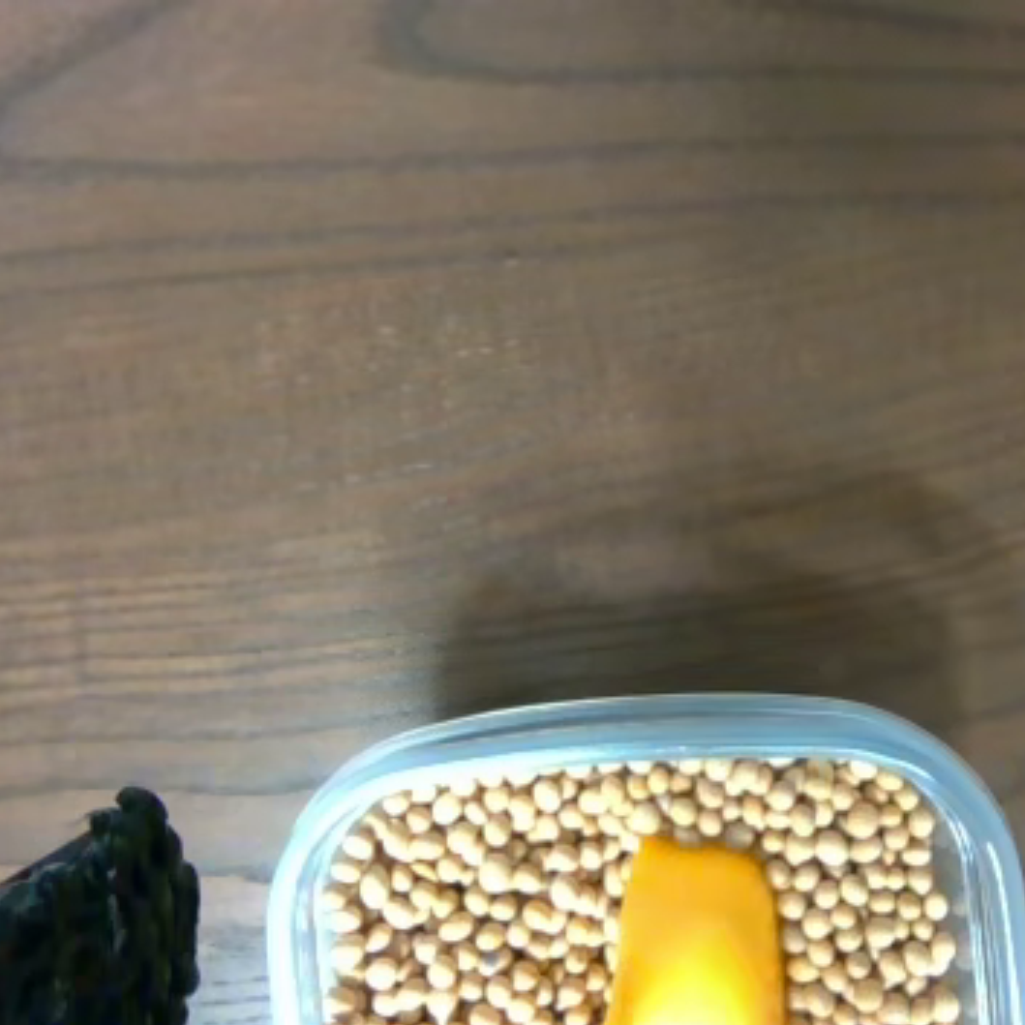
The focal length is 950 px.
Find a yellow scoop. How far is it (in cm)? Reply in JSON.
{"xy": [701, 997], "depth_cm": 18.5}
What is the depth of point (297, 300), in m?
0.270
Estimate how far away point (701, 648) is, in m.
0.267
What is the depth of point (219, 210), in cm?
27.1
